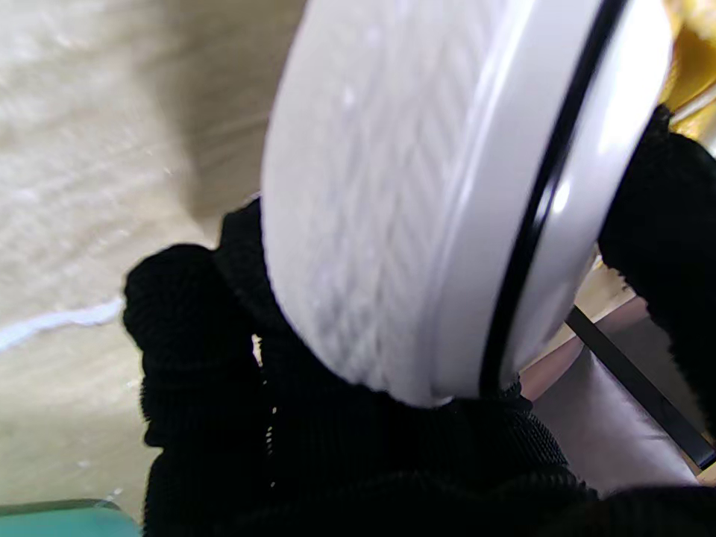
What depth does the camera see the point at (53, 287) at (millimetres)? It's 124 millimetres away.
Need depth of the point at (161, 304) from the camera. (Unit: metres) The depth is 0.085 metres.
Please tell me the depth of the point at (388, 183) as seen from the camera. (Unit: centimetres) Close to 5.8 centimetres.
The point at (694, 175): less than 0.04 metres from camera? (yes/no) no
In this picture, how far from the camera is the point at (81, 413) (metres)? I'd estimate 0.164 metres.
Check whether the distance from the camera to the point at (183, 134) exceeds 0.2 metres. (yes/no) no
